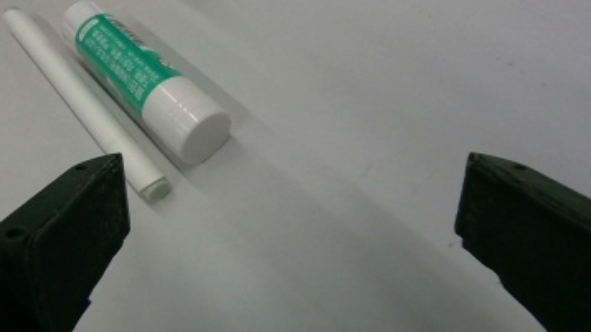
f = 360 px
### If this picture were rotated 90 degrees clockwise, which of the thin white stick at pixel [146, 179] or the glue stick at pixel [157, 96] would be further left?
The thin white stick

### Which vertical edge of the picture, left or right, is furthest from the thin white stick at pixel [146, 179]?
Right

